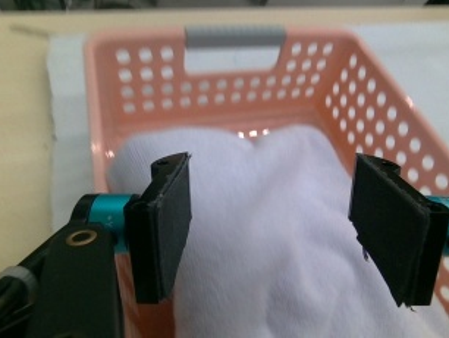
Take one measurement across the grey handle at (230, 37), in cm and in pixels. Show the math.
True span ~ 7.7 cm
Edges: (185, 37), (285, 37)
Apparent span = 285 - 185 = 100 px
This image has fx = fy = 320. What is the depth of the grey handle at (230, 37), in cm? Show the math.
Depth = focal length * true span / apparent span = 320 * 7.7 / 100 = 24.6 cm
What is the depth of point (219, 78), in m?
0.257
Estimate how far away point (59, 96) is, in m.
0.287
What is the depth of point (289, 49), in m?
0.256
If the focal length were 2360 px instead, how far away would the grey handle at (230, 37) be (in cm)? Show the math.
Depth = focal length * true span / apparent span = 2360 * 7.7 / 100 = 181.7 cm
